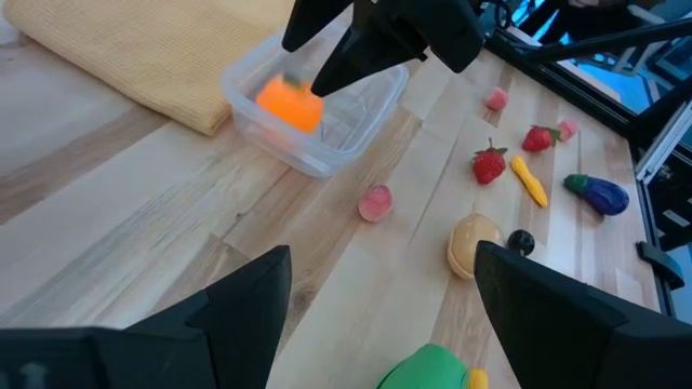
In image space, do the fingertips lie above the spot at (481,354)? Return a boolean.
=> True.
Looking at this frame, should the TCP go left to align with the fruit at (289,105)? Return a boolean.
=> true
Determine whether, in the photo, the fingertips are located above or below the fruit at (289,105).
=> In the photo, the fingertips are below the fruit at (289,105).
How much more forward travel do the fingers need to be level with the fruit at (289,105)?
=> 18 centimetres from the fingertips.
